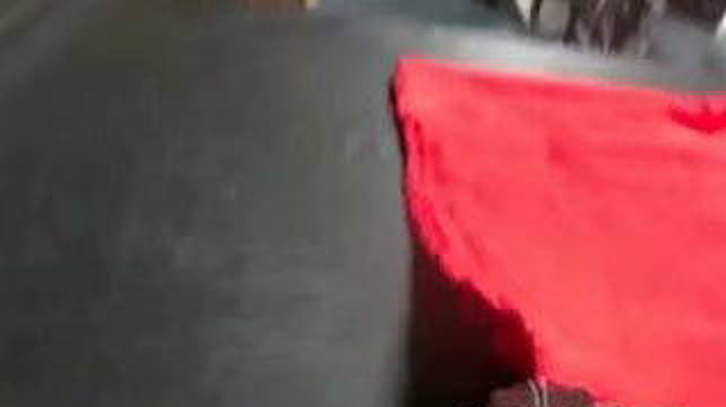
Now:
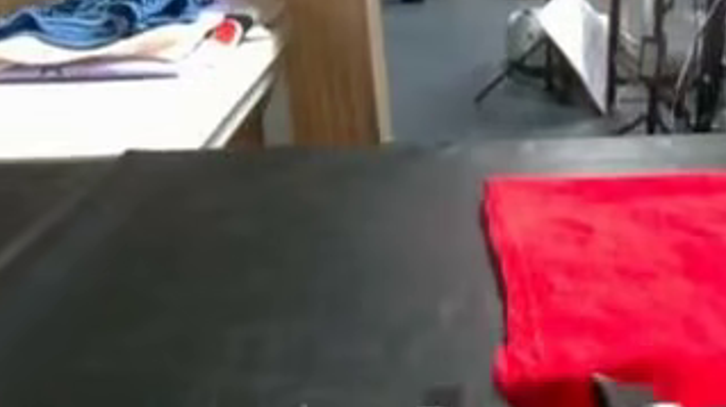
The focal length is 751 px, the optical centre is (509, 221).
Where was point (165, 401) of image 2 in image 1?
[123, 174]
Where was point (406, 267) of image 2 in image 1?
[320, 110]
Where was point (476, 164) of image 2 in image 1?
[393, 42]
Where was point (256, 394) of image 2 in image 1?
[195, 180]
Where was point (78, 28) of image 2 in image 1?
out of view
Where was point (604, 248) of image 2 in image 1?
[479, 122]
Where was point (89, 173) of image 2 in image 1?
out of view
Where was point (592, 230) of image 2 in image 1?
[474, 108]
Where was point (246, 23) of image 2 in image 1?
out of view
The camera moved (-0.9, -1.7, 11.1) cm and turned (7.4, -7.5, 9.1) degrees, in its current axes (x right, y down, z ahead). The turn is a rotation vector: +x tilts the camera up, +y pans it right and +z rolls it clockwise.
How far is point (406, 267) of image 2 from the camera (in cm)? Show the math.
In image 1: (320, 110)
Lens distortion: small
With the camera's turn undone = (320, 110) rotated by (-7.4, 7.5, -9.1) degrees = (416, 232)
Disparity in y = 232 − 267 = -35 px
Pixels from centre = 232 − 221 = 11 px
Depth = (focal length × move down − pixels from centre × move ahead) ÷ disparity = (751 × (-1.7) − 11 × 11.1) ÷ (-35) = (-1276.7 − 122.1) ÷ (-35) = -1398.8 ÷ (-35) = 40.0 cm
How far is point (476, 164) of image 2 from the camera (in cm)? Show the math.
In image 1: (393, 42)
Lens distortion: small
With the camera's turn undone = (393, 42) rotated by (-7.4, 7.5, -9.1) degrees = (475, 155)
Disparity in y = 155 − 164 = -9 px, too small to triangulate
Depth ≈ 51.8 cm
